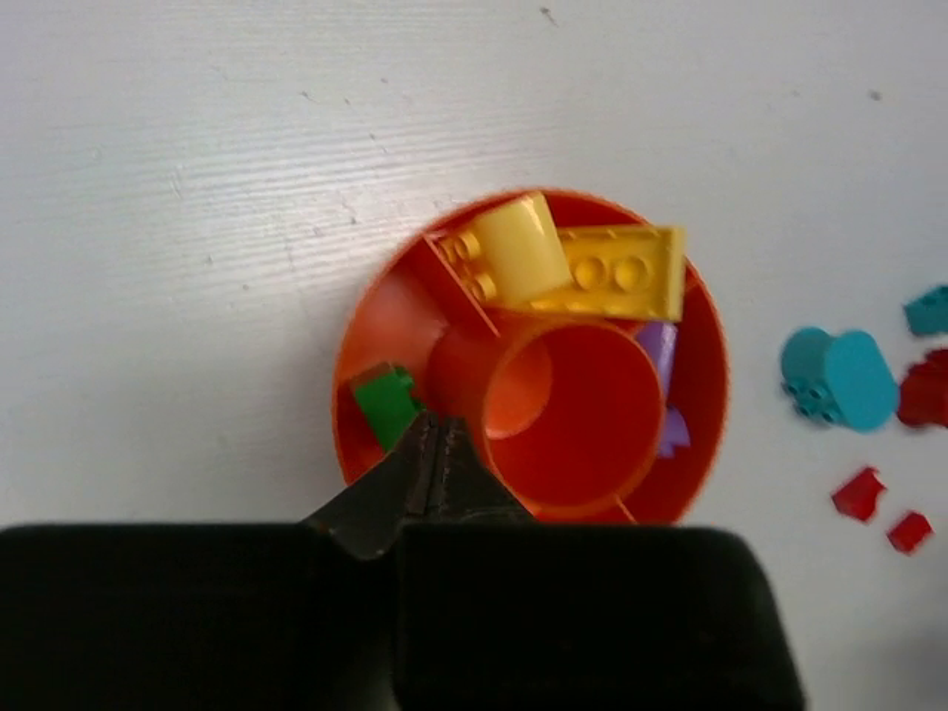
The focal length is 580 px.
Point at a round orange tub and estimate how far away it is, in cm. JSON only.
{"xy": [557, 399], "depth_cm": 26.8}
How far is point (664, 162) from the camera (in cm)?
30.9
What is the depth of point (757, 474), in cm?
34.6
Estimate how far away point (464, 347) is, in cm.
21.8
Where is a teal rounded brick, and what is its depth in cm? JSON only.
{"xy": [837, 376], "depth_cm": 31.3}
